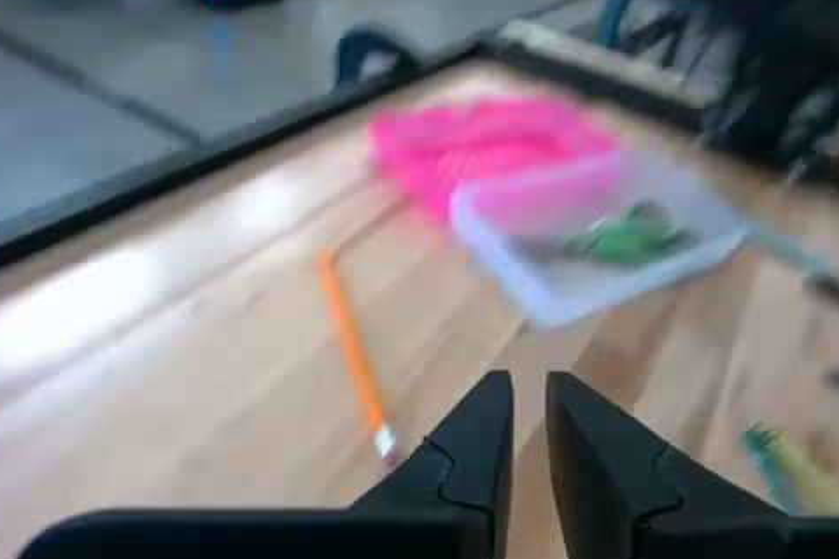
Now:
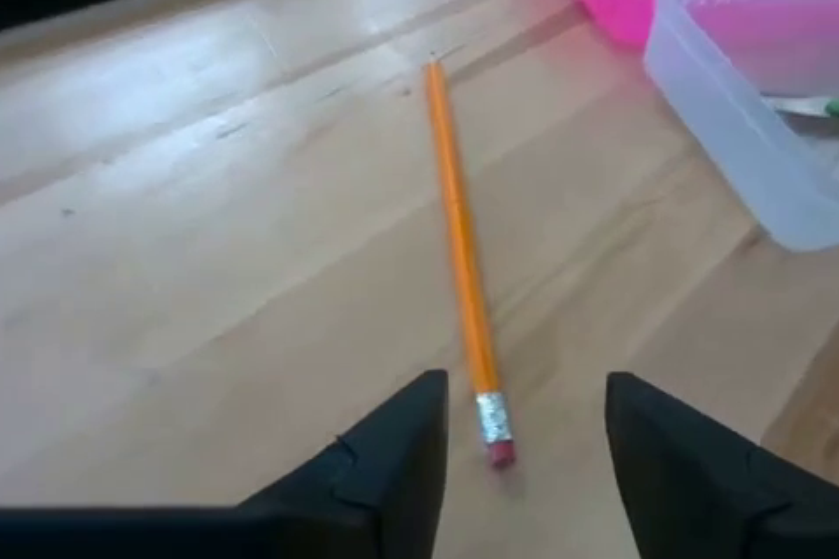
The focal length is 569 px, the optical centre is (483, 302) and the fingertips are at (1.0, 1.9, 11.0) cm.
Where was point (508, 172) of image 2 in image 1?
[378, 309]
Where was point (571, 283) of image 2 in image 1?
[423, 366]
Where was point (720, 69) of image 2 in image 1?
[494, 232]
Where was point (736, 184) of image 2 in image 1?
[511, 296]
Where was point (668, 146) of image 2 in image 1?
[470, 279]
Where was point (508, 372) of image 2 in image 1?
[394, 417]
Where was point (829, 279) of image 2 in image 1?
[568, 342]
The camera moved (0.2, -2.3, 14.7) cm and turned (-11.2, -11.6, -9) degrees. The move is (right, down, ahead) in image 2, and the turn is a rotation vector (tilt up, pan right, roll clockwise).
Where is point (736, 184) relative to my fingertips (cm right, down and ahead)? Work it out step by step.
Same point in image 1: (511, 296)
Lens distortion: small
With the camera's turn undone = (511, 296) rotated by (11.2, 11.6, 9) degrees = (641, 195)
Shift in x = 641 - 736 = -95 px
Pixels from centre = 641 - 483 = 158 px
Depth = (focal length · move right - pixels from centre · move ahead) / shift = (569 · 0.2 - 158 · 14.7) / (-95) = (113.8 - 2322.6) / (-95) = -2208.8 / (-95) = 23.3 cm
Right of the camera = (x - centre x) · depth / focal length = (736 - 483) · 23.3 / 569 = 10.4 cm
Down from the camera = (y - centre y) · depth / focal length = (184 - 302) · 23.3 / 569 = -4.8 cm
From the fingertips = (right, down, depth) - fingertips = (10.4, -4.8, 23.3) - (1.0, 1.9, 11.0) = (9.4, -6.7, 12.3) cm
Would the fingertips close on that exact spot? no
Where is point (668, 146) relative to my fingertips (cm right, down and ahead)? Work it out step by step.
Same point in image 1: (470, 279)
Lens distortion: small
With the camera's turn undone = (470, 279) rotated by (11.2, 11.6, 9) degrees = (601, 171)
Shift in x = 601 - 668 = -67 px
Pixels from centre = 601 - 483 = 118 px
Depth = (focal length · move right - pixels from centre · move ahead) / shift = (569 · 0.2 - 118 · 14.7) / (-67) = (113.8 - 1734.6) / (-67) = -1620.8 / (-67) = 24.2 cm
Right of the camera = (x - centre x) · depth / focal length = (668 - 483) · 24.2 / 569 = 7.9 cm
Down from the camera = (y - centre y) · depth / focal length = (146 - 302) · 24.2 / 569 = -6.6 cm
From the fingertips = (right, down, depth) - fingertips = (7.9, -6.6, 24.2) - (1.0, 1.9, 11.0) = (6.9, -8.5, 13.2) cm
Would the fingertips close on that exact spot? no
